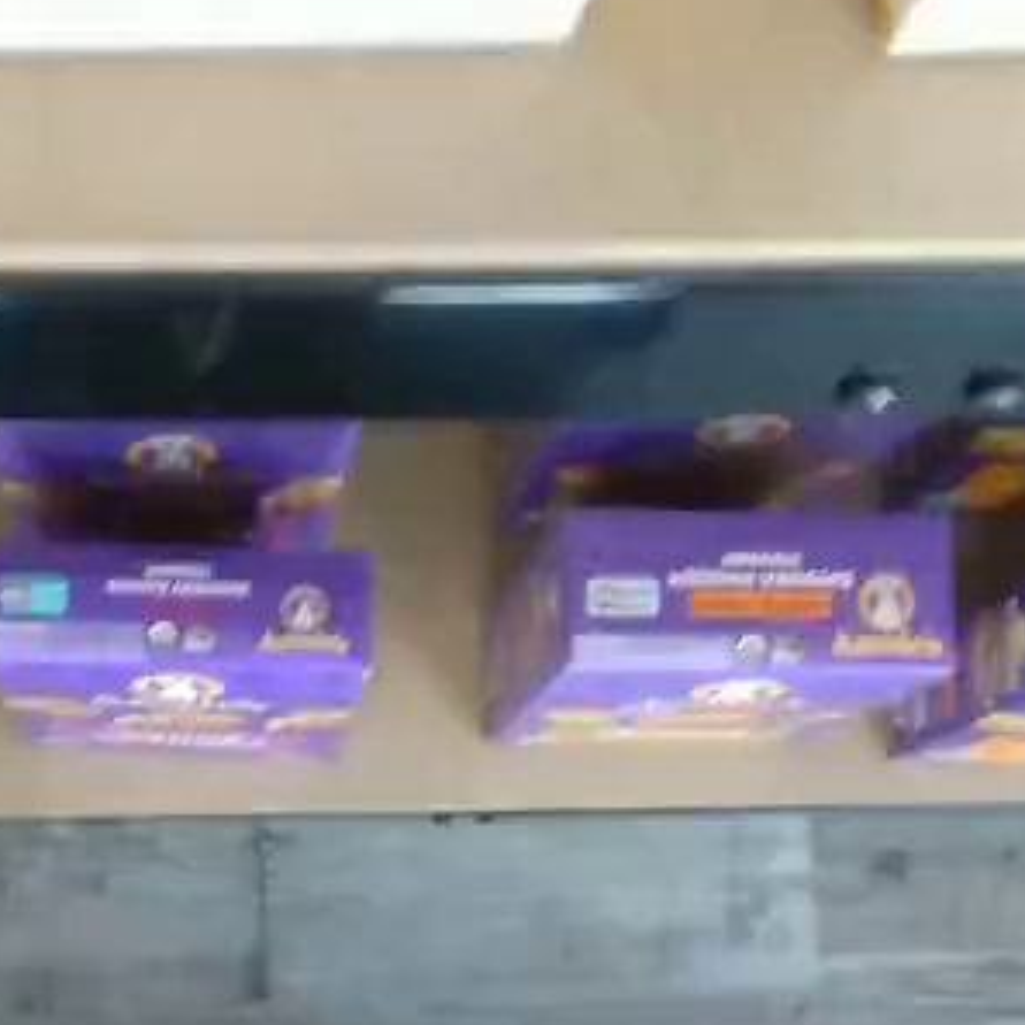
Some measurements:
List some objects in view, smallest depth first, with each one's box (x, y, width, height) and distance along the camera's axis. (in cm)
purple snack box: [490, 511, 466, 234]; 74.2 cm
purple snack box: [500, 411, 425, 120]; 84.7 cm

